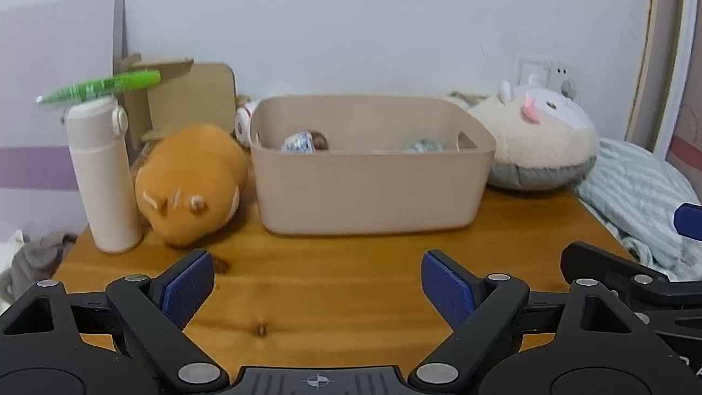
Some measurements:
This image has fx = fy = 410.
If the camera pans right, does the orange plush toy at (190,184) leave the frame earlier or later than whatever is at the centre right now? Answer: earlier
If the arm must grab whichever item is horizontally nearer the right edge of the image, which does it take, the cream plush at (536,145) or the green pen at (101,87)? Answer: the cream plush
